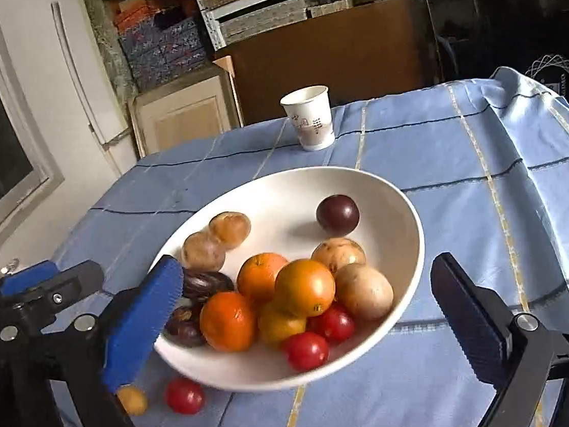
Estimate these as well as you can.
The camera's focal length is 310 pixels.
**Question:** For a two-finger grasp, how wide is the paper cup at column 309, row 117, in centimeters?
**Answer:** It measures about 6.3cm.

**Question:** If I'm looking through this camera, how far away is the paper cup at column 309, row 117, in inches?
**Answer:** 17.8in or so.

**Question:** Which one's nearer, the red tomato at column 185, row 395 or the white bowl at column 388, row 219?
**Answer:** The red tomato, by the look of it.

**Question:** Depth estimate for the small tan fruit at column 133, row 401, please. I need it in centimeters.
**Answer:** I'd say 16.5cm.

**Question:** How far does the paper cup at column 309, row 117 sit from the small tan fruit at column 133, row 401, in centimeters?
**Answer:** 40.9cm or so.

